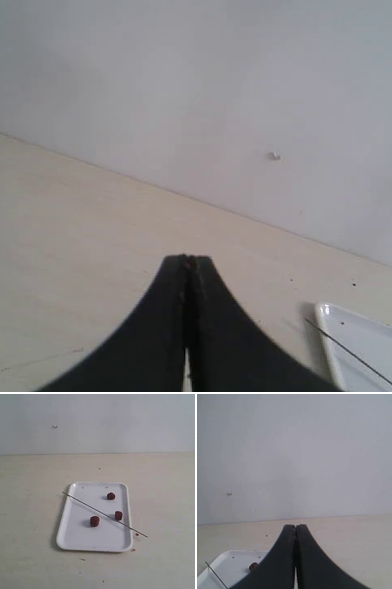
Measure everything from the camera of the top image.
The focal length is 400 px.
> I'd like to know the distance between point (x=188, y=305) and the skewer at (x=351, y=353). [inches]
18.1 in
> Which would the camera see as farther away: the skewer at (x=351, y=353) or point (x=204, y=133)?
point (x=204, y=133)
> Camera-wise, point (x=188, y=305) or point (x=88, y=21), which is closer?
point (x=188, y=305)
